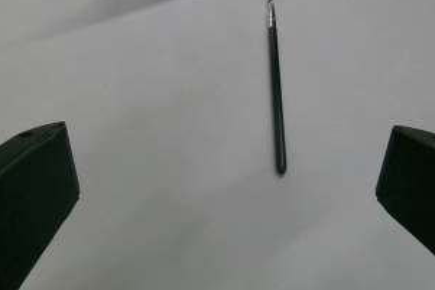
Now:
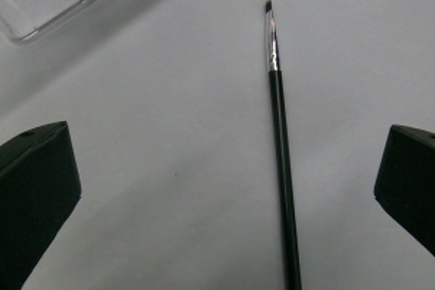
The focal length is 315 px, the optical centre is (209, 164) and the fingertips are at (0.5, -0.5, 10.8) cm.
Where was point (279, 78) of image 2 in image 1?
[274, 32]
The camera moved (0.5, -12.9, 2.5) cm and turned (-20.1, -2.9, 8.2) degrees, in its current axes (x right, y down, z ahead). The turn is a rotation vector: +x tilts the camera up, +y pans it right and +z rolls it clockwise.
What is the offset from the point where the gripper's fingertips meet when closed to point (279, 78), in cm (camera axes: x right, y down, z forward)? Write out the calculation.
Match in image 1: (274, 32)
Lens distortion: small
With the camera's turn undone = (274, 32) rotated by (20.1, 2.9, -8.2) degrees = (276, -144)
Disparity in y = -144 − 78 = -222 px
Pixels from centre = -144 − 164 = -308 px
Depth = (focal length × move down − pixels from centre × move ahead) / disparity = (315 × (-12.9) − (-308) × 2.5) / (-222) = (-4063.5 − (-770)) / (-222) = -3293.5 / (-222) = 14.8 cm
Right of the camera = (x − centre x) × depth / focal length = (279 − 209) × 14.8 / 315 = 3.3 cm
Down from the camera = (y − centre y) × depth / focal length = (78 − 164) × 14.8 / 315 = -4.0 cm
Offset = (right, down, depth) − fingertips = (3.3, -4.0, 14.8) − (0.5, -0.5, 10.8) = (2.8, -3.5, 4.0) cm
Between the fingers? no
